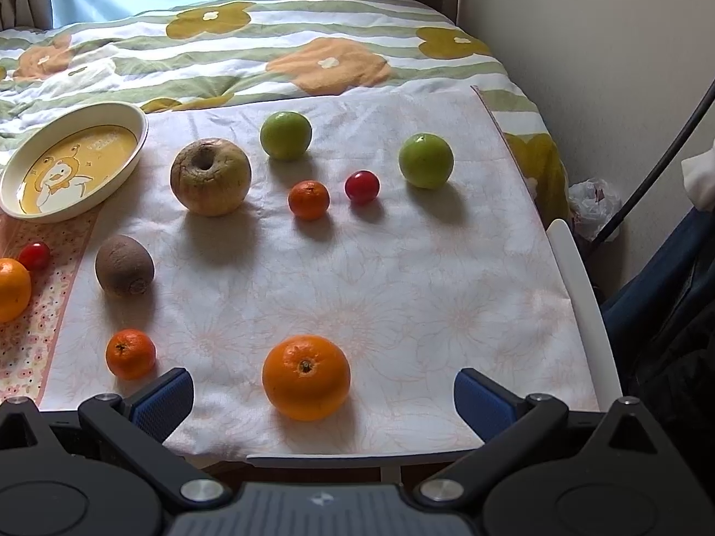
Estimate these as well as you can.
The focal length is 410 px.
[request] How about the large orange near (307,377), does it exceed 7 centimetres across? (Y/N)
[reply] N
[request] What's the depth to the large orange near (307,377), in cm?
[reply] 24.7 centimetres
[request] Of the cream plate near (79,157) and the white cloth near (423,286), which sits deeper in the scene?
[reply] the cream plate
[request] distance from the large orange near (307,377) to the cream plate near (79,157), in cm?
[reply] 39.2 centimetres
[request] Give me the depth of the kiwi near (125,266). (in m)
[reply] 0.301 metres
